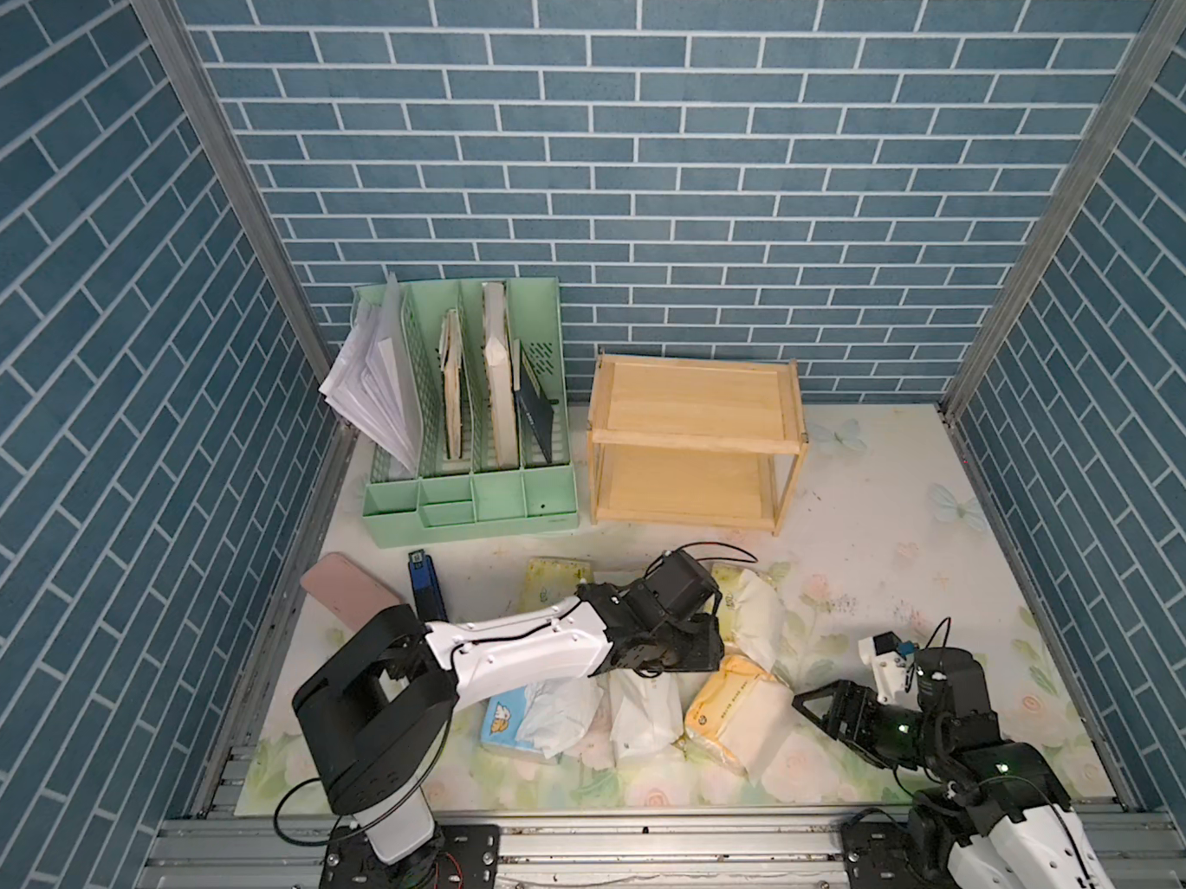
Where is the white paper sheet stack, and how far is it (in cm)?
(376, 379), 90.3 cm
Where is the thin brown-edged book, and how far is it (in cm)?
(452, 337), 103.1 cm
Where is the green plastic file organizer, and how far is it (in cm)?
(496, 440), 106.0 cm
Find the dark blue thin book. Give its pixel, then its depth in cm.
(537, 412), 104.4 cm
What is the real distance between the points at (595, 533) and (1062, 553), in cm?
72.5
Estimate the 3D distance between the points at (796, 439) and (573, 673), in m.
0.485
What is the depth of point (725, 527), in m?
1.048
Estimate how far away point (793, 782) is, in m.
0.818
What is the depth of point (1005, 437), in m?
1.124
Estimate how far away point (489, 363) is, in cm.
93.8
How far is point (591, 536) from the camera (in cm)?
105.8
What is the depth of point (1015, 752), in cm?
59.8
